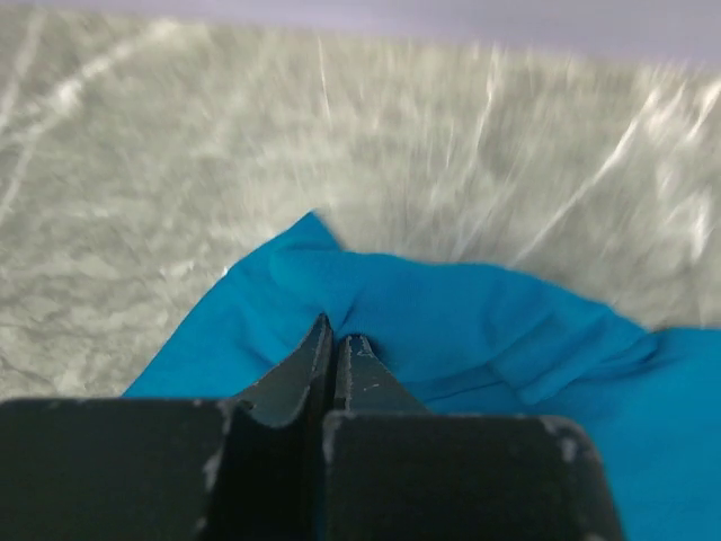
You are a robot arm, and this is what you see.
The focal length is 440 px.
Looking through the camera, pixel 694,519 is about 18.6 cm away.
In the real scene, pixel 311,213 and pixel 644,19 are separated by 16.8 cm, point to point.
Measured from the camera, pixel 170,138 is 21.3 cm away.
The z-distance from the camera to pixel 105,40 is 21.5 cm.
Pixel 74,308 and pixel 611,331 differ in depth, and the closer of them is pixel 611,331.
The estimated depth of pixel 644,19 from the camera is 18.8 cm.
